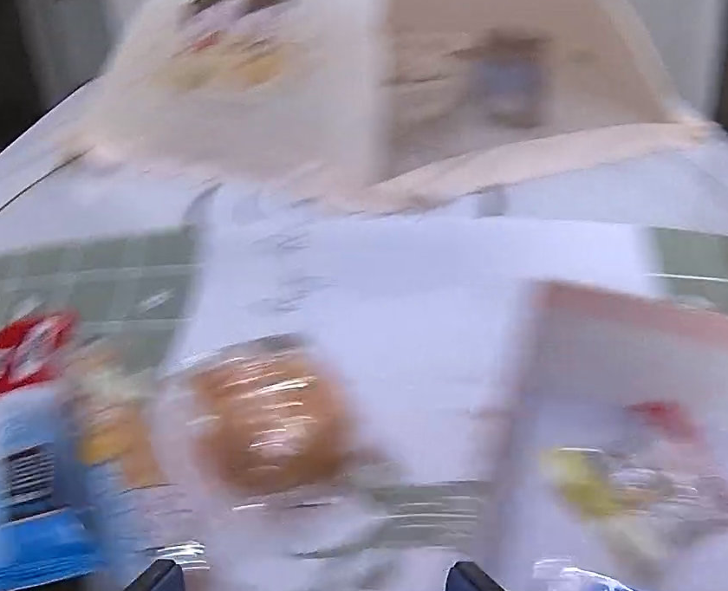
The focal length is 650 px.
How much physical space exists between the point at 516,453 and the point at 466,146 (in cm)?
37.0

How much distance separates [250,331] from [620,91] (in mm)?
497

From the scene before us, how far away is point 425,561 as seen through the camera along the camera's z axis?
0.236 m

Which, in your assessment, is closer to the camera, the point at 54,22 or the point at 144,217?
the point at 144,217

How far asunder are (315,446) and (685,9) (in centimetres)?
199.3

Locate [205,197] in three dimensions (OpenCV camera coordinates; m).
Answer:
(-0.130, -0.085, 0.528)

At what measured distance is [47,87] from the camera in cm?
352.8

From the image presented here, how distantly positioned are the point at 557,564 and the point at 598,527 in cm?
2.5

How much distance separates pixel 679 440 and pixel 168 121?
1.679 feet

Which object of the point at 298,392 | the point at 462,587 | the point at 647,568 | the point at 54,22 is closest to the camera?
the point at 462,587

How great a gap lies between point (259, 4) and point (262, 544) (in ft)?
1.581

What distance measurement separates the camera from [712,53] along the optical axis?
171.6 cm

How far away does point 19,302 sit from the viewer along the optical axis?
40.5 cm

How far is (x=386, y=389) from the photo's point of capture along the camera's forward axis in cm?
31.9

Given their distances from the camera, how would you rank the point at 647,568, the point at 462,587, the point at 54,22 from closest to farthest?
1. the point at 462,587
2. the point at 647,568
3. the point at 54,22

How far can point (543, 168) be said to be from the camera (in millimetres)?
546

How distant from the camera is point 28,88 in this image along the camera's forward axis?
10.708 feet

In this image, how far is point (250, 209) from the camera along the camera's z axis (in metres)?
0.501

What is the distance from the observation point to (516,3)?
610 millimetres

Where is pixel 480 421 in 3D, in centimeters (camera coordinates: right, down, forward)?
(5.5, 5.8, 29.7)

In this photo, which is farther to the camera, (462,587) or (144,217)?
(144,217)

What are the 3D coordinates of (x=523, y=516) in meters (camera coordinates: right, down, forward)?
(0.067, 0.088, 0.249)

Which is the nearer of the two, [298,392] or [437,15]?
[298,392]
